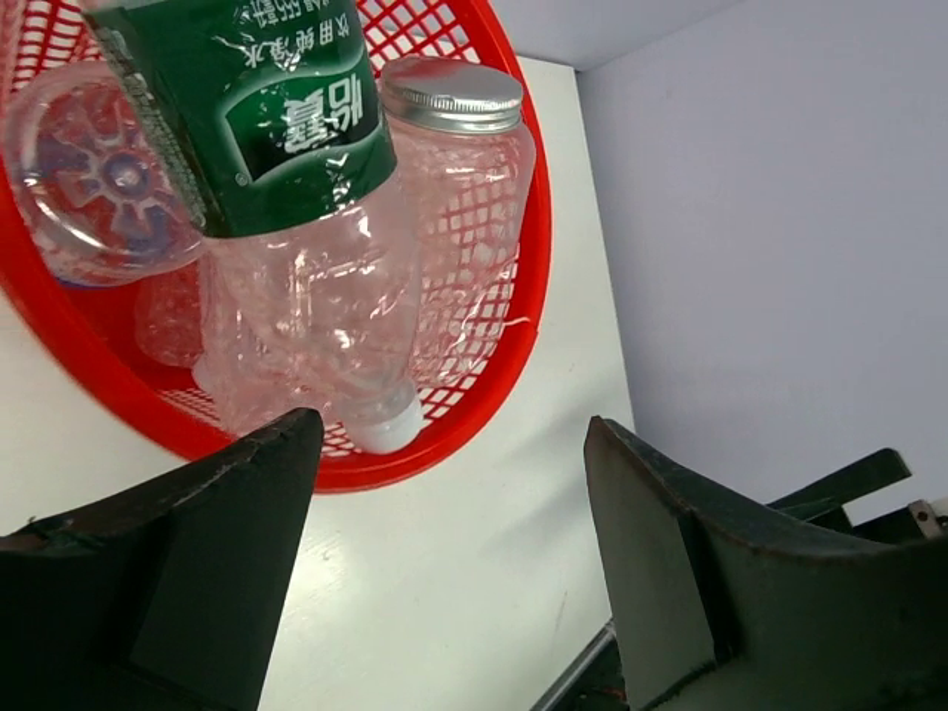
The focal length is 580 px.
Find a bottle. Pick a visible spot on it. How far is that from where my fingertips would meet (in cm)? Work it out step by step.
Where the fingertips would meet: pixel (450, 426), depth ≈ 14.9 cm
Bottle: pixel (465, 148), depth ≈ 20.7 cm
Forward = object depth − fingertip depth = 20.7 − 14.9 = 5.8 cm
Right of the fingertips ≈ 0.3 cm
Down from the fingertips ≈ -9.2 cm
Total distance = √(forward² + right² + down²) = √(5.8² + 0.3² + (-9.2)²) = 10.9 cm
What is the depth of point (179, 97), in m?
0.130
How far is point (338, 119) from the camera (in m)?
0.147
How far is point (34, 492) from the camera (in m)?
0.322
